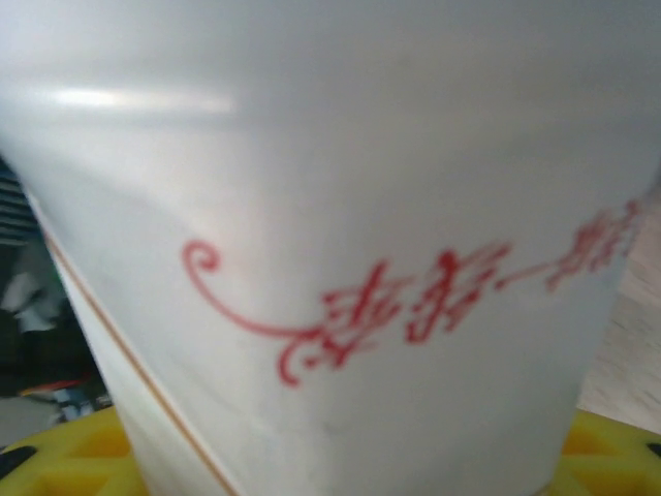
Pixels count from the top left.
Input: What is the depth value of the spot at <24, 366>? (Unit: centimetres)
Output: 41.6 cm or so.
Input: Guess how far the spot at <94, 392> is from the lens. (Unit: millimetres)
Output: Depth: 485 mm.
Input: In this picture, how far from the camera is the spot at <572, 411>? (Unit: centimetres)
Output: Maybe 6.8 cm.
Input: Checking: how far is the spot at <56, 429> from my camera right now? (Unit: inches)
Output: Somewhere near 2.7 in.
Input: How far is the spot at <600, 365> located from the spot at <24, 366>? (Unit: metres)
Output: Roughly 0.510 m.
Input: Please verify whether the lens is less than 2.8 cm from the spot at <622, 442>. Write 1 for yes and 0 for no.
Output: 0
